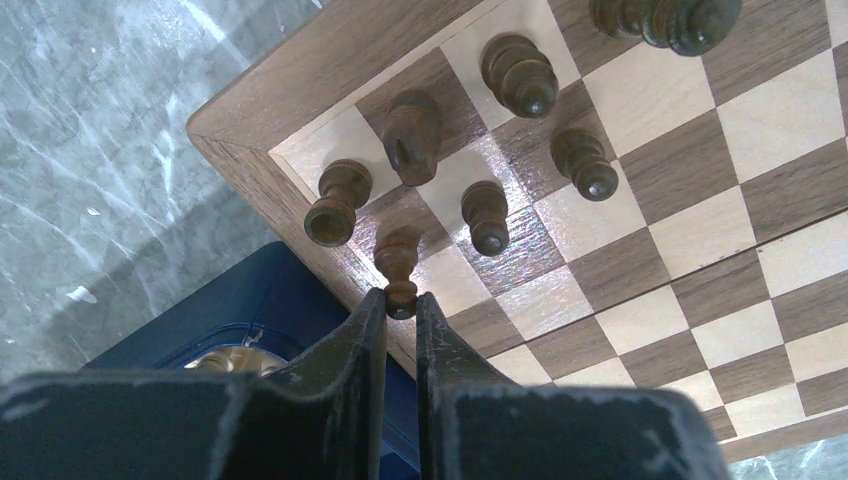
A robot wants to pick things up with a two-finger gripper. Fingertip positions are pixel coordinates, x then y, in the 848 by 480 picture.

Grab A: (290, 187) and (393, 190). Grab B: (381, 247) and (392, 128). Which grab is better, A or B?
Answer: A

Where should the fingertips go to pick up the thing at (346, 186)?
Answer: [[289, 165], [394, 210]]

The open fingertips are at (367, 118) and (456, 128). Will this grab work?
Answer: Yes

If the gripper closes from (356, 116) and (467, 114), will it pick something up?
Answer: Yes

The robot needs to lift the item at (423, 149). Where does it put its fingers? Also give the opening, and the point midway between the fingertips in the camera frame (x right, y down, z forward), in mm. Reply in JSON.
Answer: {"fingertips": [[354, 126], [471, 120]], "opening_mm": 34, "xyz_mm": [-3, -35, 125]}

